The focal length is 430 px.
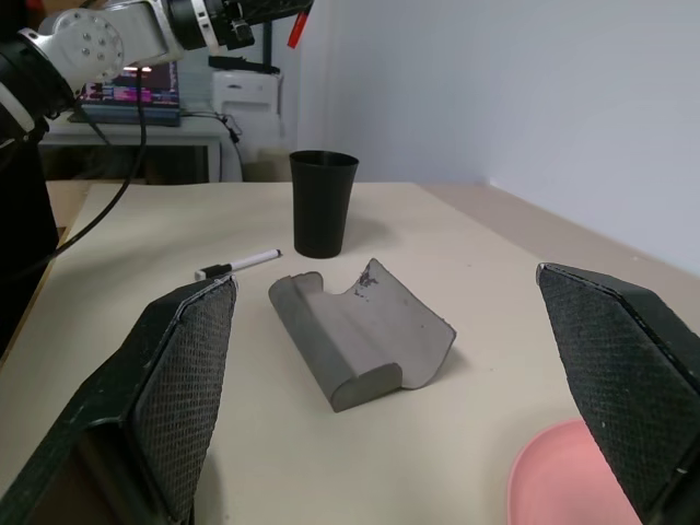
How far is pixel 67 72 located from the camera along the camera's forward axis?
34.4 centimetres

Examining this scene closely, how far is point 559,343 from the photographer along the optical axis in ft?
0.31

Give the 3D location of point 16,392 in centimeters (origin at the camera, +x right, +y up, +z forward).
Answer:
(-22.5, -8.9, 29.3)

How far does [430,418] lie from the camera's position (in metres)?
0.31

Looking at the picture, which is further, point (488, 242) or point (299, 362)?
point (488, 242)

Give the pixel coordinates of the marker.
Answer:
(296,26)

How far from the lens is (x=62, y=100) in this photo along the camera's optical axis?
0.35 metres

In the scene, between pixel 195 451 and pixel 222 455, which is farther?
pixel 222 455

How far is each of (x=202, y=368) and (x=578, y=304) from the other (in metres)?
0.07

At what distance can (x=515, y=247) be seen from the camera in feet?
2.05

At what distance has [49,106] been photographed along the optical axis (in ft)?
1.13

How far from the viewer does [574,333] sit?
3.41 inches

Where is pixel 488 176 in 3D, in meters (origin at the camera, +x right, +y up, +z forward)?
(0.297, 0.180, 0.911)

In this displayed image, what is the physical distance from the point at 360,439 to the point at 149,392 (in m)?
0.25

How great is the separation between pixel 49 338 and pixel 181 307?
347 millimetres

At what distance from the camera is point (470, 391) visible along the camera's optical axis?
338 mm

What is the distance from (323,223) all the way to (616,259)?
434mm

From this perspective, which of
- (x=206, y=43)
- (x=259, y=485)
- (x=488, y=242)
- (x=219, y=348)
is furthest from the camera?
(x=488, y=242)
